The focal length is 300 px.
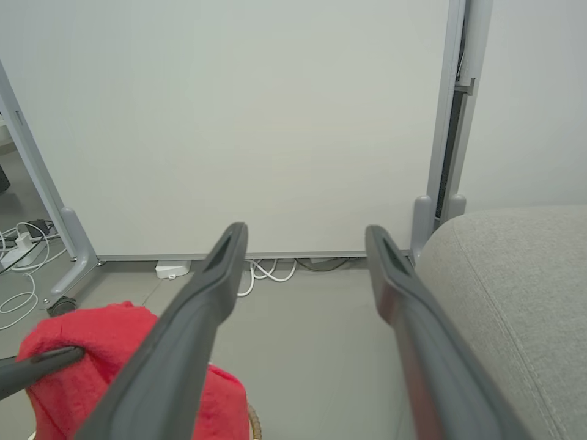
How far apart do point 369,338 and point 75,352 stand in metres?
0.584

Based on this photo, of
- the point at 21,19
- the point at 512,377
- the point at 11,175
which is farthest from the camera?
the point at 11,175

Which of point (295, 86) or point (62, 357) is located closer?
point (62, 357)

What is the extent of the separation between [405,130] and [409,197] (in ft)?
0.545

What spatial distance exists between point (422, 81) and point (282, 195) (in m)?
0.398

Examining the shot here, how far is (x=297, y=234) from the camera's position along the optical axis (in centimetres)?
80.3

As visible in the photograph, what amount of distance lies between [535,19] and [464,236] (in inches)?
17.97

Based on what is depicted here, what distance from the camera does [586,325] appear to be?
0.227 meters

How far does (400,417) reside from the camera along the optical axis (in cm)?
51.1

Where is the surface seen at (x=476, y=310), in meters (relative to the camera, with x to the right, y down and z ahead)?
(0.190, 0.094, 0.300)

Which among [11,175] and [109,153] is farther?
[11,175]

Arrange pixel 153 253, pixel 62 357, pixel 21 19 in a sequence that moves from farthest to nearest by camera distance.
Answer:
1. pixel 153 253
2. pixel 21 19
3. pixel 62 357

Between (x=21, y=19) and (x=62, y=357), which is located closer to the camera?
(x=62, y=357)

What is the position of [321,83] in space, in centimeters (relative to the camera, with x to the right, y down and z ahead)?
(5.7, -28.1, 60.8)

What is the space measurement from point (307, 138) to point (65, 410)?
1.942ft

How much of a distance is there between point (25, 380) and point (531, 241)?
47.1 centimetres

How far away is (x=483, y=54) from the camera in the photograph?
1.778 feet

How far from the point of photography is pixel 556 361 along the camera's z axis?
0.216 metres

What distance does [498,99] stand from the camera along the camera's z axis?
0.578m

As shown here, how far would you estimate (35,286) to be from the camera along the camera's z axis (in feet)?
3.104

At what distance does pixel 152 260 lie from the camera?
0.904 m

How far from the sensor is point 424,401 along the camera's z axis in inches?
2.33

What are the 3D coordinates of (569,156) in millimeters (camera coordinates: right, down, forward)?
(611, -141, 612)
